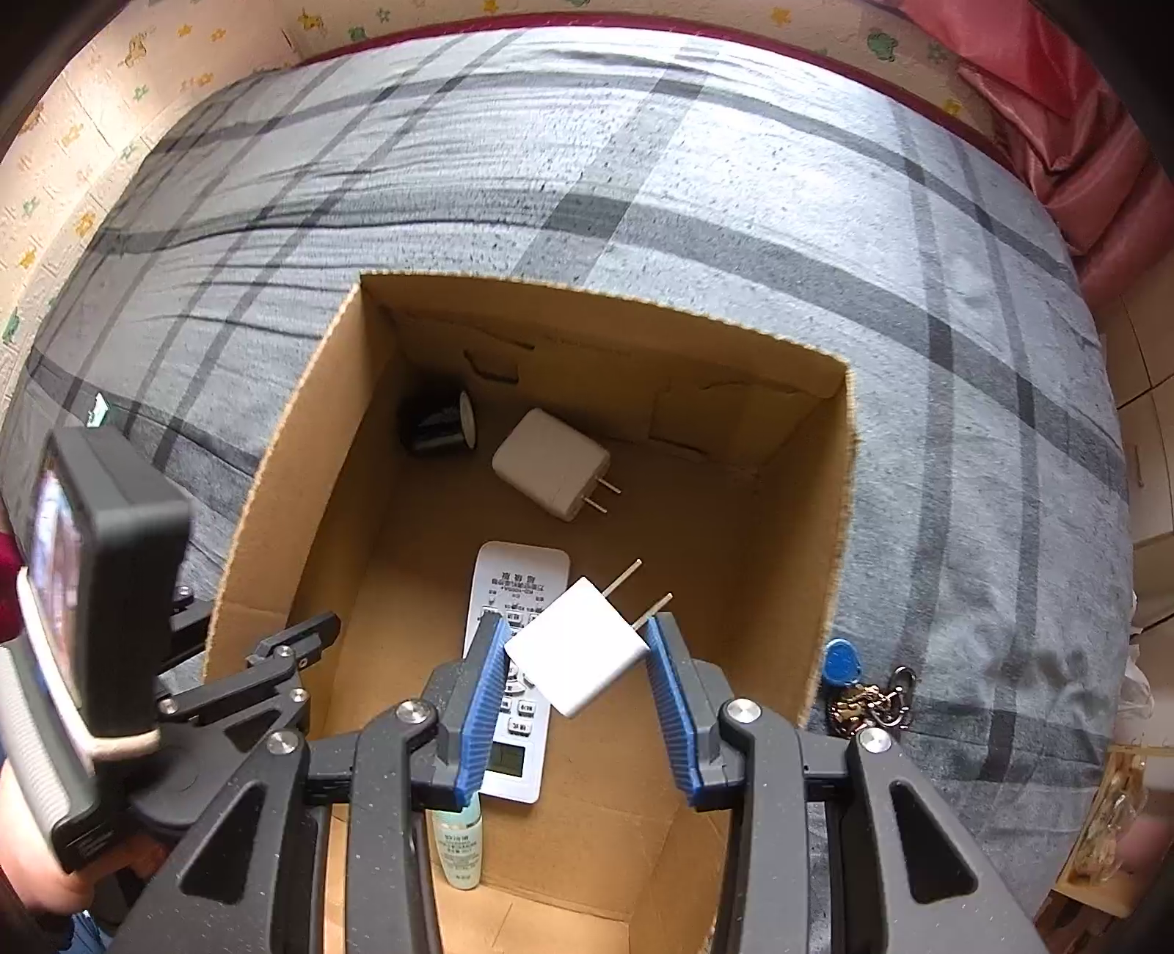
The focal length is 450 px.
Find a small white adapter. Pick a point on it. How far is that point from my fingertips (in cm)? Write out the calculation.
Where the fingertips would meet: pixel (582, 633), depth ≈ 12.9 cm
Small white adapter: pixel (544, 459), depth ≈ 23.3 cm
Forward = object depth − fingertip depth = 23.3 − 12.9 = 10.4 cm
Right of the fingertips ≈ -1.9 cm
Down from the fingertips ≈ -6.2 cm
Total distance = √(forward² + right² + down²) = √(10.4² + (-1.9)² + (-6.2)²) = 12.3 cm
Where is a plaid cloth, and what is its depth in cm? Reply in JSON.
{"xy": [739, 183], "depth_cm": 31.1}
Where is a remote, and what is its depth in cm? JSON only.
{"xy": [519, 581], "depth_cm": 21.7}
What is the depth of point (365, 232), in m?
0.335
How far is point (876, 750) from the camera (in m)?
0.061
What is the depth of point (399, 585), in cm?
24.3
